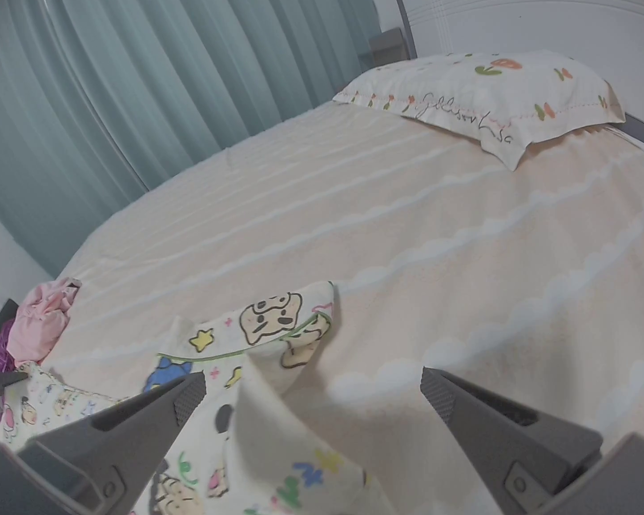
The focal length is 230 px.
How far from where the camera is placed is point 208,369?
14.2cm

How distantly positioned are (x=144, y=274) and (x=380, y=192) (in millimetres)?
365

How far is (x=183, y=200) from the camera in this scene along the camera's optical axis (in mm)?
530

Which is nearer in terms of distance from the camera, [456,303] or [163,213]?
[456,303]

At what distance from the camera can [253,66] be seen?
948 millimetres

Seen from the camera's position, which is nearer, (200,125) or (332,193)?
(332,193)

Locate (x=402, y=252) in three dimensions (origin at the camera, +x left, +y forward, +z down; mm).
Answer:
(-63, 176, -4)

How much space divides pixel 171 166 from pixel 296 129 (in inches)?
37.56

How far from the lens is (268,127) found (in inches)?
45.50

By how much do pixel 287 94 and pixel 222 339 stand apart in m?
1.318

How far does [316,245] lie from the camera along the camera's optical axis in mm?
216

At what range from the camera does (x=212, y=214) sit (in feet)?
1.223

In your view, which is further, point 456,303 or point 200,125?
point 200,125

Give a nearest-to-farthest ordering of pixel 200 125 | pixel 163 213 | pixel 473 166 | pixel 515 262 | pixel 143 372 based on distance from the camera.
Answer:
pixel 515 262
pixel 143 372
pixel 473 166
pixel 163 213
pixel 200 125

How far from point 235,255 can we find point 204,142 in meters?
1.213

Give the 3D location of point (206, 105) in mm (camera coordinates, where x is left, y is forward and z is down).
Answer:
(607, 1004, -819)

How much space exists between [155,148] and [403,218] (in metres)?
1.457

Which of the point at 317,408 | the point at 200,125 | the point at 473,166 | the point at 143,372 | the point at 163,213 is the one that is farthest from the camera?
the point at 200,125

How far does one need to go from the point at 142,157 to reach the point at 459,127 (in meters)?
1.528

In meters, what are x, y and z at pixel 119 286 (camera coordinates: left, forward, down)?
(0.353, 0.314, 0.050)

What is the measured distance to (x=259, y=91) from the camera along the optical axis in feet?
3.386

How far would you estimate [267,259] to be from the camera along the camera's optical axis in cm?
22.5

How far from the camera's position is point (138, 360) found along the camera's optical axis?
0.580 feet
